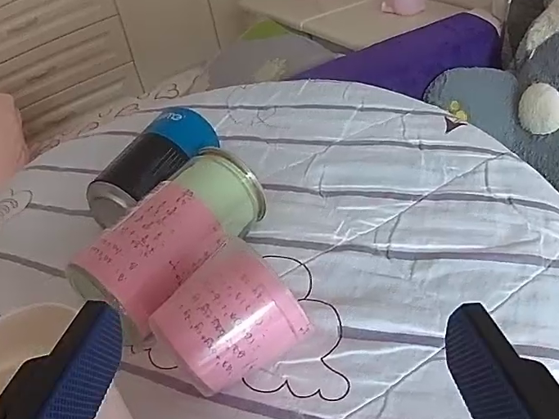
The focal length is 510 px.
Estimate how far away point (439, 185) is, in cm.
37.0
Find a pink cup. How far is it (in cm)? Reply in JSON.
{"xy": [233, 317], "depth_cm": 24.2}
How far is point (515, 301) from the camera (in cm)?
26.8
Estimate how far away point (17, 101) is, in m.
1.874
